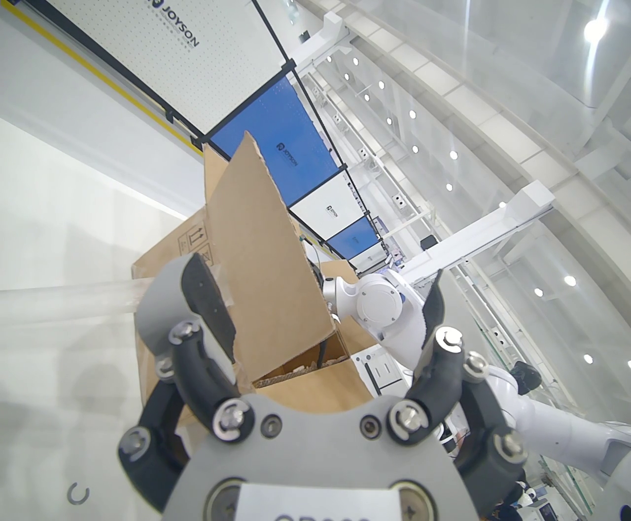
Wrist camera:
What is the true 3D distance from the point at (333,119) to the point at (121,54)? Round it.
6.34 m

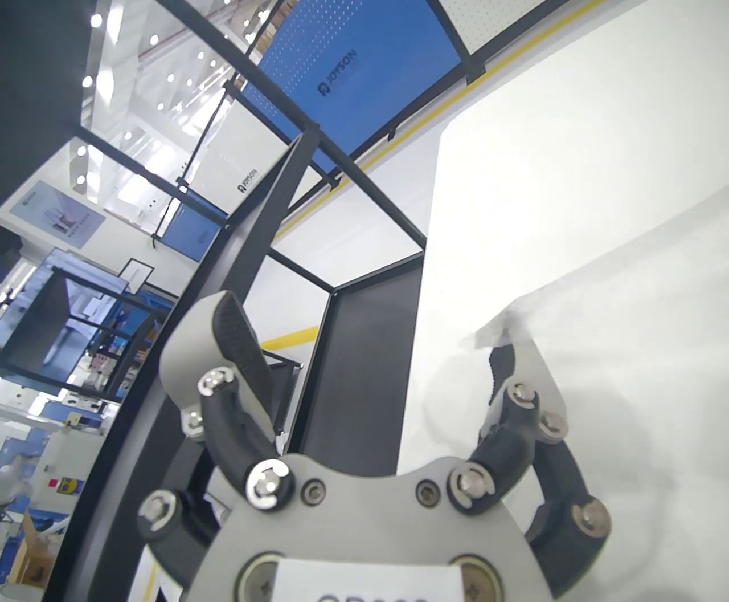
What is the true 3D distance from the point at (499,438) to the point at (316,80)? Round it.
2.51 m

